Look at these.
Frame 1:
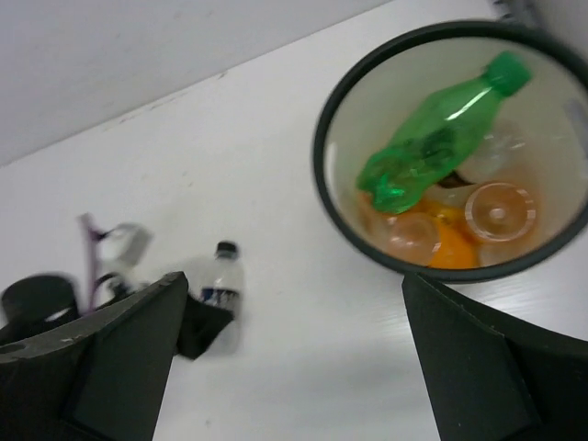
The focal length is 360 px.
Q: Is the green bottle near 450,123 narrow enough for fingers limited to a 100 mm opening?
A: yes
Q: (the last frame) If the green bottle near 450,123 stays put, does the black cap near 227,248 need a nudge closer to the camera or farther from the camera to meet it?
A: closer
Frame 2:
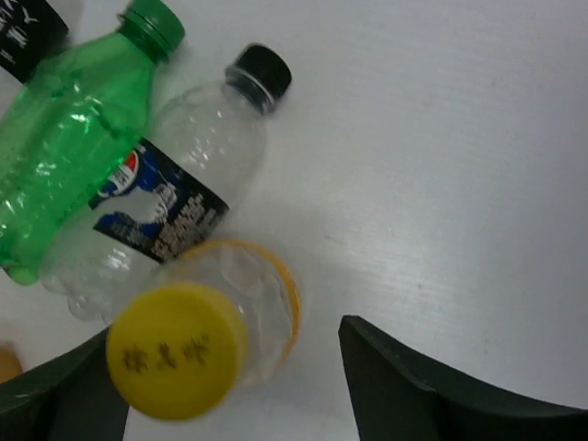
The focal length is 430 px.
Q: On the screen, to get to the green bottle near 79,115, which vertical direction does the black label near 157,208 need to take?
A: up
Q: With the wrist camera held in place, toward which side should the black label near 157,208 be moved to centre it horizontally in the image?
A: right
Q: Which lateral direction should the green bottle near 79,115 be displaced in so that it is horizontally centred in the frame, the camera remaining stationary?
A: right
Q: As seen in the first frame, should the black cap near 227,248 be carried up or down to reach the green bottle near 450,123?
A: up
